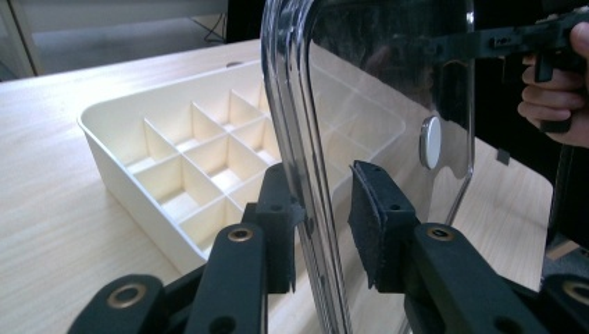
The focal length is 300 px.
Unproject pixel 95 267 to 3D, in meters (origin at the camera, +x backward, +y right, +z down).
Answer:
(-0.235, -0.157, 0.079)

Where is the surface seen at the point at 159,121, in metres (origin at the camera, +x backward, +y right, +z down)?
(-0.315, -0.142, -0.048)

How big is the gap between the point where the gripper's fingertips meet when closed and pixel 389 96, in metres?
0.103

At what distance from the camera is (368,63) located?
0.539ft

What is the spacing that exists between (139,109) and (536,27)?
14.65 inches

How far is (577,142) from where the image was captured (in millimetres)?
319

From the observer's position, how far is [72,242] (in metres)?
0.244

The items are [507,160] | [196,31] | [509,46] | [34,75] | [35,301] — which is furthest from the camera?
[196,31]

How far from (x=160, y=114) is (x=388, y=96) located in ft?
0.768

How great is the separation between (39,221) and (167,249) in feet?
0.379

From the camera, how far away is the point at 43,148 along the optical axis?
30.4 cm

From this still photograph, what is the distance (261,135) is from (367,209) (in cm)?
28.5

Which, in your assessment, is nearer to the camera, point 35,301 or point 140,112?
point 35,301

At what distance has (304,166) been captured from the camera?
8.3cm

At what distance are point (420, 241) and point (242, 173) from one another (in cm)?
27.3

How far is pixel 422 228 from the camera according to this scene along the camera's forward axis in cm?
7.2

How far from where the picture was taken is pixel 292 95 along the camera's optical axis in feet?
0.255

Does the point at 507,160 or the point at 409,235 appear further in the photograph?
the point at 507,160

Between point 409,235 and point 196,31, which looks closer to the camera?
point 409,235

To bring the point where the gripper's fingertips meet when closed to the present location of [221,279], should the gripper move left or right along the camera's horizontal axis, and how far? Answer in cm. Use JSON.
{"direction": "left", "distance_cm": 2.3}

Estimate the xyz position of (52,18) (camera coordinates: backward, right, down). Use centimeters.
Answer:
(-121.4, -98.4, -60.2)

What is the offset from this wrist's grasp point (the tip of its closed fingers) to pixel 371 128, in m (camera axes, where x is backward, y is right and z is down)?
(-0.057, 0.034, -0.029)

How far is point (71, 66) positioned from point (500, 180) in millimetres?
1781

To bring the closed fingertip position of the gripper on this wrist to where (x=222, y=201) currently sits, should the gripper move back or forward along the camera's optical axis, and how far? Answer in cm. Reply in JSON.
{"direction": "forward", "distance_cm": 14.0}

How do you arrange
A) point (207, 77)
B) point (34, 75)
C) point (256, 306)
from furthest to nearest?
point (34, 75)
point (207, 77)
point (256, 306)

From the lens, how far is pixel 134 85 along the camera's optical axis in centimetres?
41.7

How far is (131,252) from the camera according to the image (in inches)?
9.84
